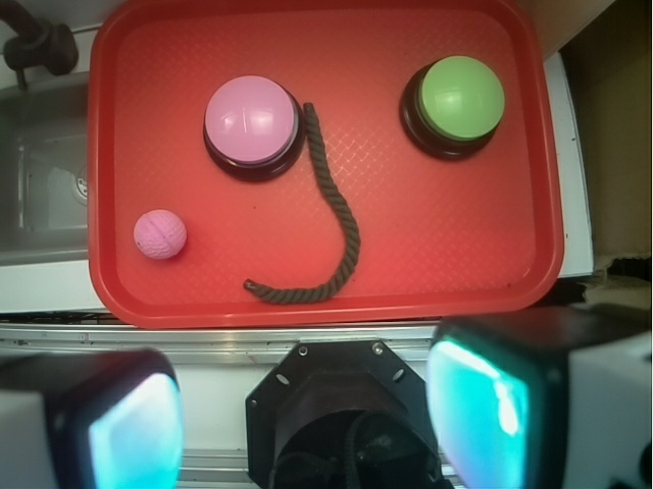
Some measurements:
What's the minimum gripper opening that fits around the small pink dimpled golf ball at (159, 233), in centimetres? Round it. That'd be about 4 cm.
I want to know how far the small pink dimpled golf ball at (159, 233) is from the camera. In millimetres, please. Somewhere near 269 mm.
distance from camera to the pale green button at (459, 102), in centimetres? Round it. Maybe 28 cm.
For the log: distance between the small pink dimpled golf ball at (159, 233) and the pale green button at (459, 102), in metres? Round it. 0.27 m
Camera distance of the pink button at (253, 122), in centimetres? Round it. 27 cm, roughly.
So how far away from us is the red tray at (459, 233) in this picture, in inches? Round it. Close to 12 in.
